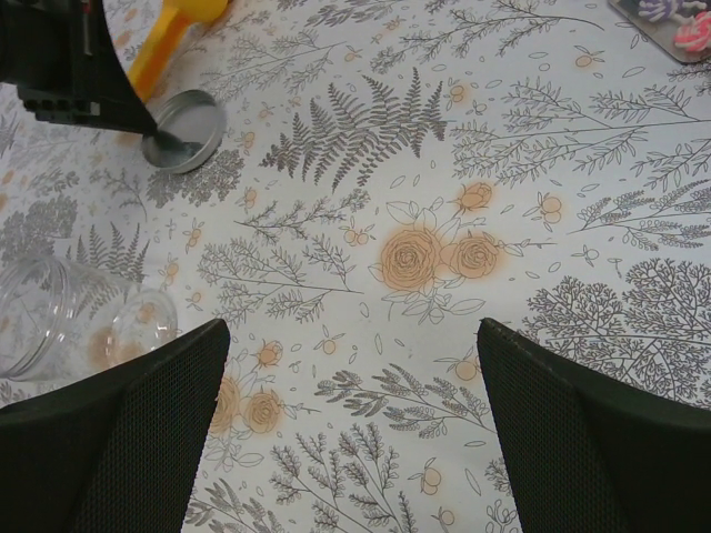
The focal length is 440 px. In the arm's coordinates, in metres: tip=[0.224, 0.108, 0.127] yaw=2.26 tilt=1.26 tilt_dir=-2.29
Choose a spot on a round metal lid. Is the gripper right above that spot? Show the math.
Round metal lid: at (191, 121)
Where the gripper would land: (445, 368)
Offset right in the picture ≈ -0.231 m
Offset up in the picture ≈ 0.247 m
Picture right, in the arm's axes = (cos(yaw), sin(yaw)) = (cos(2.26), sin(2.26)) = (-0.636, 0.772)
Picture up, in the arm's axes = (-sin(yaw), cos(yaw)) = (-0.772, -0.636)
Move = offset right × picture right + offset up × picture up = -0.231 × (-0.636, 0.772) + 0.247 × (-0.772, -0.636) = (-0.044, -0.335) m
Goal = tip + move = (0.224, 0.108) + (-0.044, -0.335) = (0.180, -0.227) m
Distance to move = √((-0.044)² + (-0.335)²) = 0.338 m
Lined up (within 0.02 m)? 0.338 ≥ 0.02, so no
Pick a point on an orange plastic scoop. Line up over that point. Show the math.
Orange plastic scoop: at (149, 66)
Where the gripper would land: (445, 368)
Offset right in the picture ≈ -0.282 m
Offset up in the picture ≈ 0.320 m
Picture right, in the arm's axes = (cos(yaw), sin(yaw)) = (cos(2.26), sin(2.26)) = (-0.636, 0.772)
Picture up, in the arm's axes = (-sin(yaw), cos(yaw)) = (-0.772, -0.636)
Move = offset right × picture right + offset up × picture up = -0.282 × (-0.636, 0.772) + 0.320 × (-0.772, -0.636) = (-0.068, -0.421) m
Goal = tip + move = (0.224, 0.108) + (-0.068, -0.421) = (0.156, -0.313) m
Distance to move = √((-0.068)² + (-0.421)²) = 0.426 m
Lined up to begin with (within 0.02 m)? 0.426 ≥ 0.02, so no
